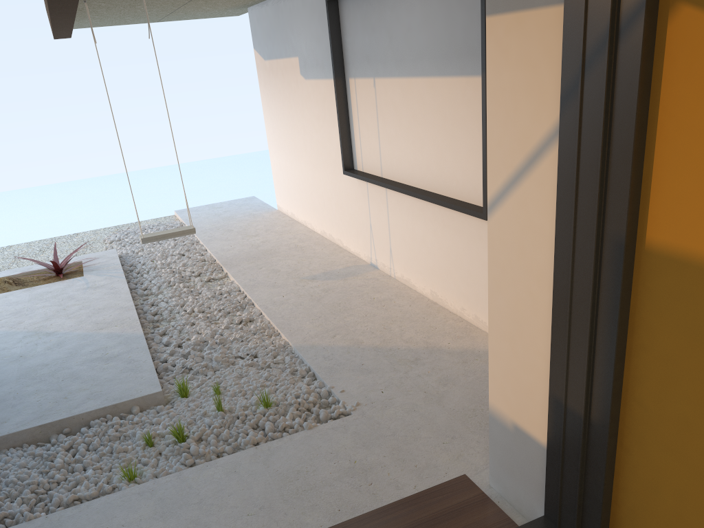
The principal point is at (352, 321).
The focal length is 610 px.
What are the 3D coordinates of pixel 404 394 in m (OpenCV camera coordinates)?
(0.27, 0.38, 3.16)

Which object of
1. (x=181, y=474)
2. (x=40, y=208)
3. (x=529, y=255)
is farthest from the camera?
(x=40, y=208)

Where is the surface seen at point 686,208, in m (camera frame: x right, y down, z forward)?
(0.73, -0.25, 1.33)

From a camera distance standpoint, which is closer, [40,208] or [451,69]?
[451,69]

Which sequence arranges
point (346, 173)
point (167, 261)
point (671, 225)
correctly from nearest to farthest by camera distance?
point (671, 225), point (346, 173), point (167, 261)

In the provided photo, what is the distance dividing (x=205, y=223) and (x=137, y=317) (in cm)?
291

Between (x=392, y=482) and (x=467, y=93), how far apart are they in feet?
6.86

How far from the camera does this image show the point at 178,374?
12.0 feet

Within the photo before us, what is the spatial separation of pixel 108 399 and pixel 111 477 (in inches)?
24.7

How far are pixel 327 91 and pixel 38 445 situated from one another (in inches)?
138

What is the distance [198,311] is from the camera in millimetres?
4608

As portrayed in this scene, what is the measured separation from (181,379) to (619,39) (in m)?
2.74

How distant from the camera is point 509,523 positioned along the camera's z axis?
212 cm

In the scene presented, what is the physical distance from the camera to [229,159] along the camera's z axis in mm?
16622

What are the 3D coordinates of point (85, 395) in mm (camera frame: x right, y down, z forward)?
(-1477, 412, 3366)

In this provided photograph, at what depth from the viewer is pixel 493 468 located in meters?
2.39

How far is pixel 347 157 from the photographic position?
191 inches

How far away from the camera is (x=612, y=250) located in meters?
1.50

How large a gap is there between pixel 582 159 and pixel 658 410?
0.66 metres

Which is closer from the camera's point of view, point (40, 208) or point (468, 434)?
point (468, 434)

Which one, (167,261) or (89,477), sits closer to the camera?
(89,477)

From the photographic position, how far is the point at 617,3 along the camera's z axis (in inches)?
51.8

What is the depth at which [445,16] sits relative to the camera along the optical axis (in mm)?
3288
